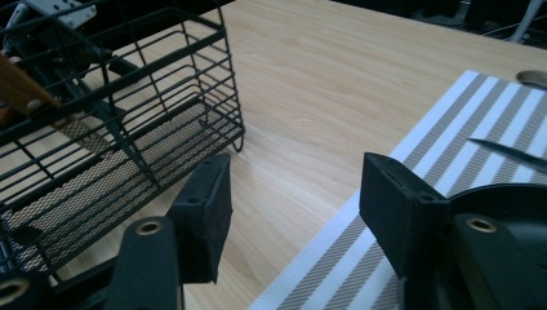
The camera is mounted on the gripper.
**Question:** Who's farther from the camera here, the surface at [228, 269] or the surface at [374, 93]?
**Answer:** The surface at [374, 93].

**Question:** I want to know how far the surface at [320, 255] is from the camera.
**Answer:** ~210 mm.

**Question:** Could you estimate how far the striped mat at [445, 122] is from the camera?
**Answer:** ~297 mm.

